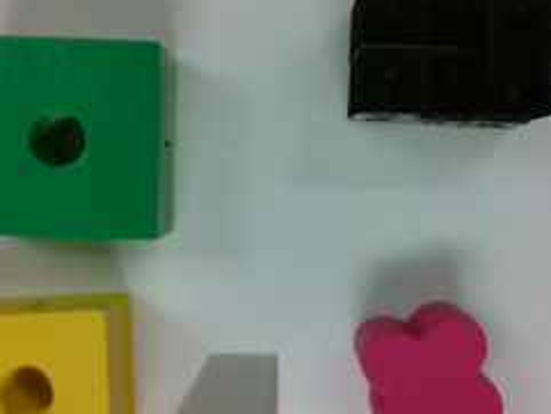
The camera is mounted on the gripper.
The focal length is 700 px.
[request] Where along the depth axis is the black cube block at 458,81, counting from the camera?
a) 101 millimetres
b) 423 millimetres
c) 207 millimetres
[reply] c
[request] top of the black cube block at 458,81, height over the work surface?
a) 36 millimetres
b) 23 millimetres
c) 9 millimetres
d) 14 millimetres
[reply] a
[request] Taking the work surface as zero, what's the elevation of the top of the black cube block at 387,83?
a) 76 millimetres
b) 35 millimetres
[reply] b
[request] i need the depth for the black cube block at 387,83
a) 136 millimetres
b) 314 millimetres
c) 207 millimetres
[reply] c
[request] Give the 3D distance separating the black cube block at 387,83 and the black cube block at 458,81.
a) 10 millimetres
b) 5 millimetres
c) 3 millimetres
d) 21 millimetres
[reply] d
